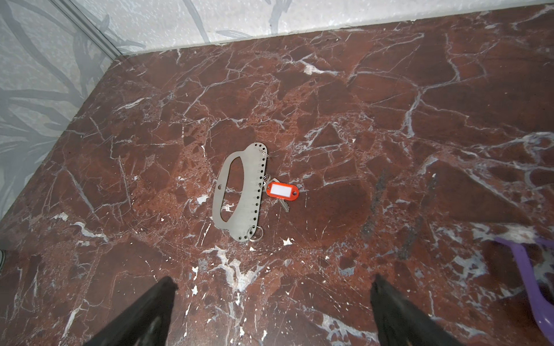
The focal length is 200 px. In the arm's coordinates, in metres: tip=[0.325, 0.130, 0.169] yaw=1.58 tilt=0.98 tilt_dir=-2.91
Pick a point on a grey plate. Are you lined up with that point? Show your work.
Grey plate: pixel (250, 197)
Spot straight below the gripper: (309, 282)
Gap right in the image ≈ -0.079 m
Gap up in the image ≈ 0.109 m
Image right, in the arm's axes = (cos(yaw), sin(yaw)) = (cos(1.58), sin(1.58)) = (-0.009, 1.000)
Image up, in the arm's axes = (-sin(yaw), cos(yaw)) = (-1.000, -0.009)
Move = gap right × image right + gap up × image up = -0.079 × (-0.009, 1.000) + 0.109 × (-1.000, -0.009) = (-0.108, -0.080) m
Target = tip + move = (0.325, 0.130) + (-0.108, -0.080) = (0.217, 0.050) m
Distance to move = √((-0.108)² + (-0.080)²) = 0.134 m
Lined up (within 0.02 m)? 0.134 ≥ 0.02, so no
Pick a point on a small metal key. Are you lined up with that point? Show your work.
Small metal key: pixel (283, 206)
Spot straight below the gripper: (309, 282)
Gap right in the image ≈ -0.027 m
Gap up in the image ≈ 0.090 m
Image right, in the arm's axes = (cos(yaw), sin(yaw)) = (cos(1.58), sin(1.58)) = (-0.009, 1.000)
Image up, in the arm's axes = (-sin(yaw), cos(yaw)) = (-1.000, -0.009)
Move = gap right × image right + gap up × image up = -0.027 × (-0.009, 1.000) + 0.090 × (-1.000, -0.009) = (-0.090, -0.028) m
Target = tip + move = (0.325, 0.130) + (-0.090, -0.028) = (0.235, 0.102) m
Distance to move = √((-0.090)² + (-0.028)²) = 0.094 m
Lined up (within 0.02 m)? 0.094 ≥ 0.02, so no
